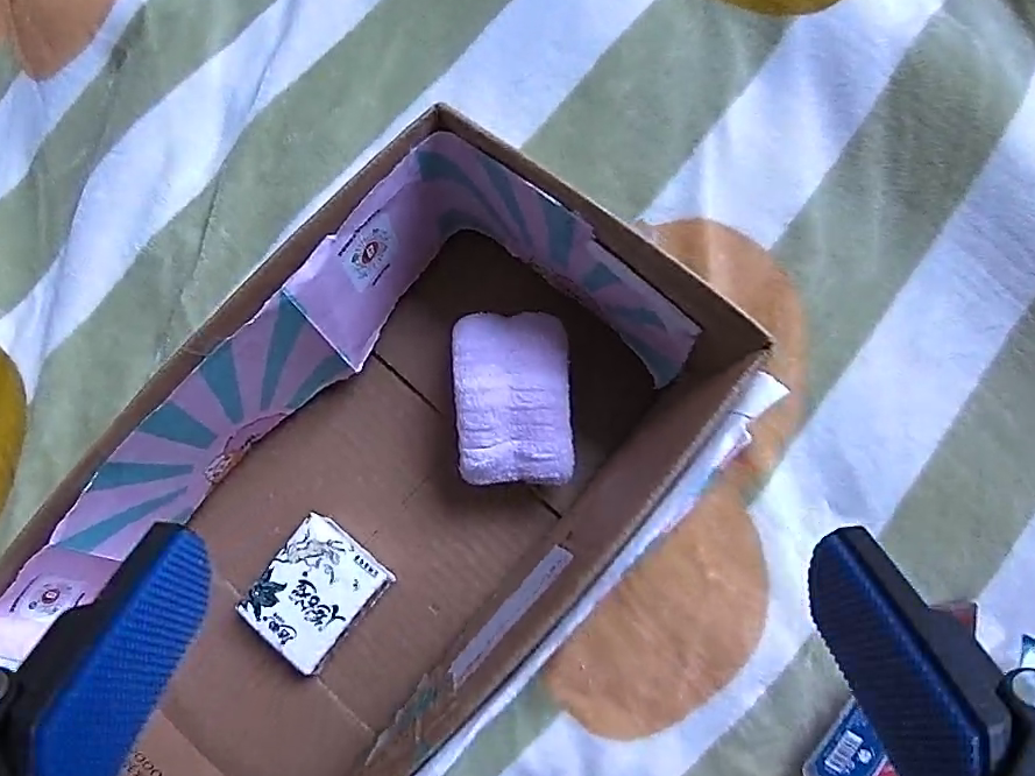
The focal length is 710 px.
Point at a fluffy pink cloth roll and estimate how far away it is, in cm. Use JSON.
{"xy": [505, 362], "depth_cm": 31.1}
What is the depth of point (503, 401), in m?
0.304
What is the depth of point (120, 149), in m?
0.389
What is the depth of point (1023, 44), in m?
0.344
